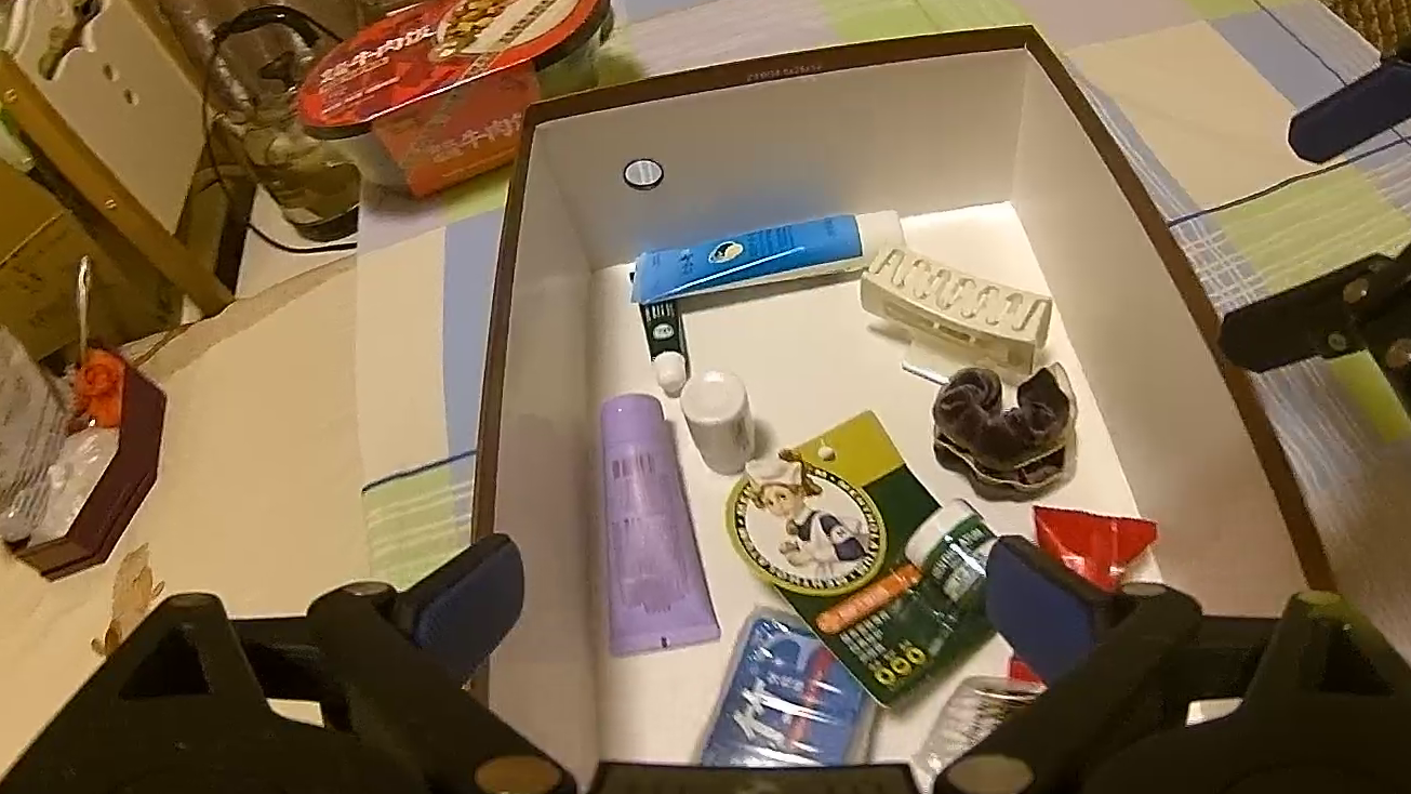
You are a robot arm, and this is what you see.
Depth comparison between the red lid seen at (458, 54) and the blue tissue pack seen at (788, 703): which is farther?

red lid

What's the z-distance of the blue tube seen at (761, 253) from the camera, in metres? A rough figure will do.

0.40

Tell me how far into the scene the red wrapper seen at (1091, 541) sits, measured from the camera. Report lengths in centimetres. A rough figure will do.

28

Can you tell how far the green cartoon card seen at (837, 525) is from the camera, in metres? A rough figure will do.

0.31

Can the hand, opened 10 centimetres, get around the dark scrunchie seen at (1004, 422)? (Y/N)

Y.

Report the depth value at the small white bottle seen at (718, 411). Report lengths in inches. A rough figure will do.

13

